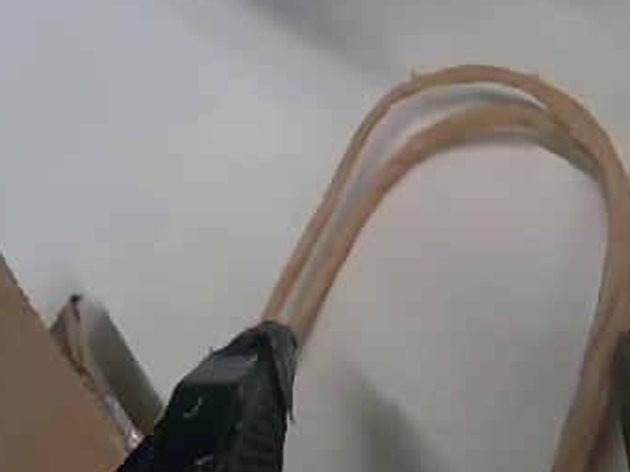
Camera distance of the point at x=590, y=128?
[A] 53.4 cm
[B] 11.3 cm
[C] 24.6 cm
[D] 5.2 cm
B
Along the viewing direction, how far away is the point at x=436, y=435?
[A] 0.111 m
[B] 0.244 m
A
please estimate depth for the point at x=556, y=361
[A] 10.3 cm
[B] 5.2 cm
A
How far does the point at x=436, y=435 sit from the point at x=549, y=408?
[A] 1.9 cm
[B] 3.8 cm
A
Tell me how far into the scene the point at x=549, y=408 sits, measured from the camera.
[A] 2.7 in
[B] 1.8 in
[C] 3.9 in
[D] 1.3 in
C
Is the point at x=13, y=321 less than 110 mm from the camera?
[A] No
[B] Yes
A
